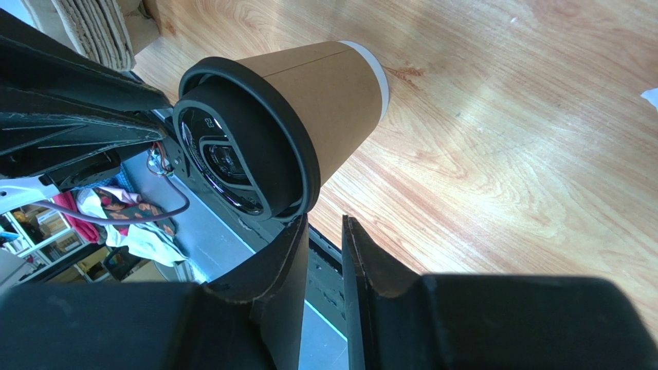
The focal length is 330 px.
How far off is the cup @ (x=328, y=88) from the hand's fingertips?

6.5 centimeters.

